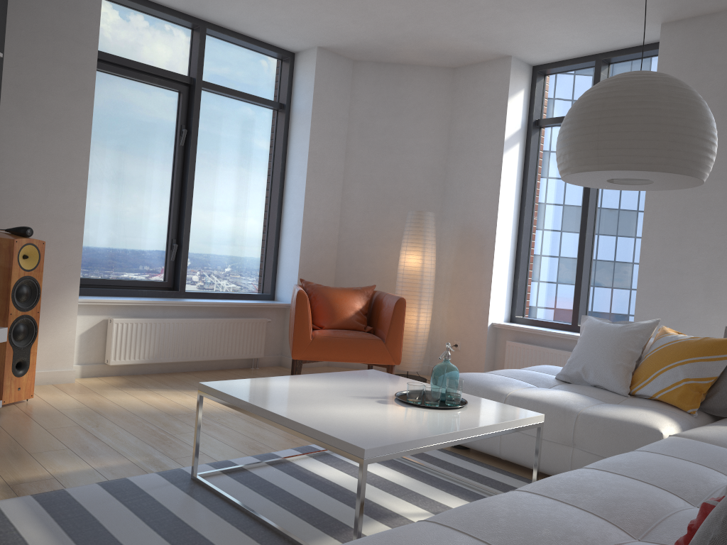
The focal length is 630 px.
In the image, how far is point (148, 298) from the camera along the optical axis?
16.9 feet

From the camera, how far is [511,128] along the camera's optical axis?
18.7 ft

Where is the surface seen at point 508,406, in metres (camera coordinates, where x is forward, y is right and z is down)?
(2.86, 0.66, 0.61)

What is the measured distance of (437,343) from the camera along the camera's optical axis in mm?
6084

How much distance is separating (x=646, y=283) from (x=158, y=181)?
400 cm

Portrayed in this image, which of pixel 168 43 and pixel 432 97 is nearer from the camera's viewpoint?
pixel 168 43

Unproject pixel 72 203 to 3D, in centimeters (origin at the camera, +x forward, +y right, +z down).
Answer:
(446, -206, -49)

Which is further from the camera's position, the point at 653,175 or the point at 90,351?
the point at 90,351

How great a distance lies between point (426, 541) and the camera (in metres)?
1.41

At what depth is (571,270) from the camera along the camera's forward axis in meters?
5.61

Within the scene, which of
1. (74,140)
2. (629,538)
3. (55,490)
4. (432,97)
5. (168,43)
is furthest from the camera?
(432,97)

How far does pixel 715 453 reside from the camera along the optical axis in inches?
93.3

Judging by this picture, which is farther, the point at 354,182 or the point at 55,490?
the point at 354,182

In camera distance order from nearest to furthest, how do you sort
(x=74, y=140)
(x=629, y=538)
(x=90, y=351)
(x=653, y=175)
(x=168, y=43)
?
(x=629, y=538)
(x=653, y=175)
(x=74, y=140)
(x=90, y=351)
(x=168, y=43)

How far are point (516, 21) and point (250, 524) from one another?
163 inches

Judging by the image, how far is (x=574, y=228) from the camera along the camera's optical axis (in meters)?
5.61

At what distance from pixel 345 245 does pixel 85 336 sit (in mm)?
2499

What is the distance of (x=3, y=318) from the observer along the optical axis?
12.1ft

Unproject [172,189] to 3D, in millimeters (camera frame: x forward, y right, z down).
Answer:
(5446, -1655, -722)

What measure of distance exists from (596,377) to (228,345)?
10.2 ft

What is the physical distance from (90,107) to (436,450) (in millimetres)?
3349

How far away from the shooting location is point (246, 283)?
603cm

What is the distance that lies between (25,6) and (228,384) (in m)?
3.10
